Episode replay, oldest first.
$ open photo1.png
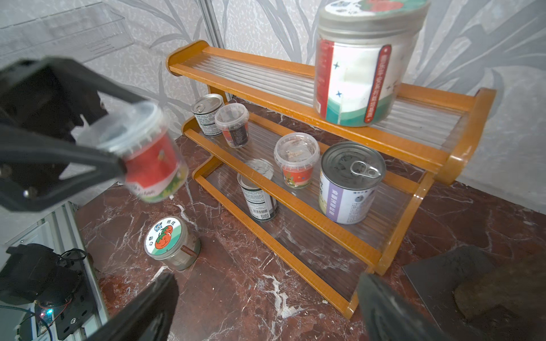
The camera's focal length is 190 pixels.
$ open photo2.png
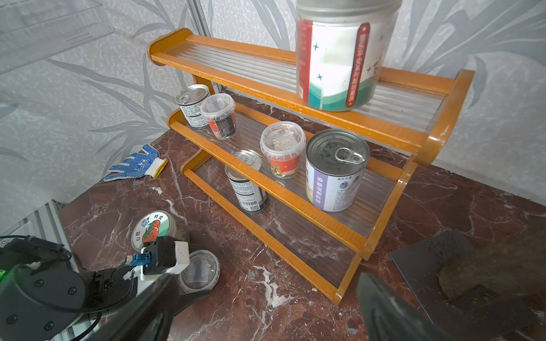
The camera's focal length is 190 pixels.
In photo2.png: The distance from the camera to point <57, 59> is 516mm.
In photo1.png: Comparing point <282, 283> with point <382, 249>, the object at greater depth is point <282, 283>.
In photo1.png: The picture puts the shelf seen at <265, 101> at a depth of 255mm.
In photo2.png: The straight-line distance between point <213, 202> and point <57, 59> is 553mm.
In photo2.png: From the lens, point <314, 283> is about 343mm away.
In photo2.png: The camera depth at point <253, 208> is 440mm.
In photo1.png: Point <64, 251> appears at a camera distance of 521mm.
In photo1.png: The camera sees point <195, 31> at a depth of 715mm.
